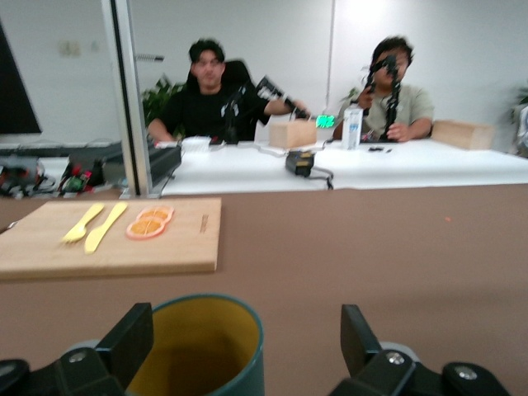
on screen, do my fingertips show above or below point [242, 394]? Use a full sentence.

In the photo, the fingertips are above point [242, 394].

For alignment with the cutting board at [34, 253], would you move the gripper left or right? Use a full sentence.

Measured against the claw, the cutting board at [34, 253] lies left.

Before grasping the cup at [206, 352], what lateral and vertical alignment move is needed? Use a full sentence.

The sideways and vertical offset from the gripper's axis to the cup at [206, 352] is 3.0 centimetres left and 4.3 centimetres down.

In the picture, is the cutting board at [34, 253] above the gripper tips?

Yep.

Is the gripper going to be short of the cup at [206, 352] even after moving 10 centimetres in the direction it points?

Nope.

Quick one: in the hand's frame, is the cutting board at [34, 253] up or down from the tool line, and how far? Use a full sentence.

The gripper's vertical error to the cutting board at [34, 253], expressed in its own frame, is 3.0 centimetres down.

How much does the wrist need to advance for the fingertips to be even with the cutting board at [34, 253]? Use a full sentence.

The approach depth from the fingertips to the cutting board at [34, 253] is about 25.6 centimetres.

